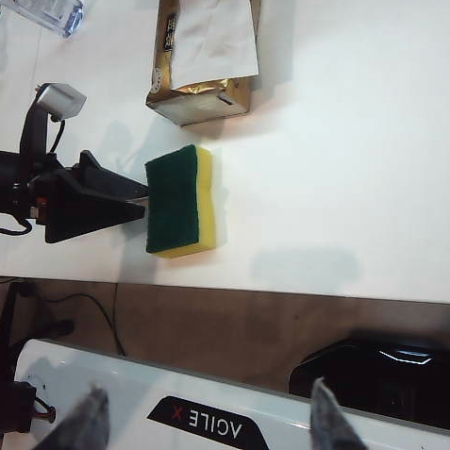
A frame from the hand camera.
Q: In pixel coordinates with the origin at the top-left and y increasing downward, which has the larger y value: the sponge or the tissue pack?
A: the sponge
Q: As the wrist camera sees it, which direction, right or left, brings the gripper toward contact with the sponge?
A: left
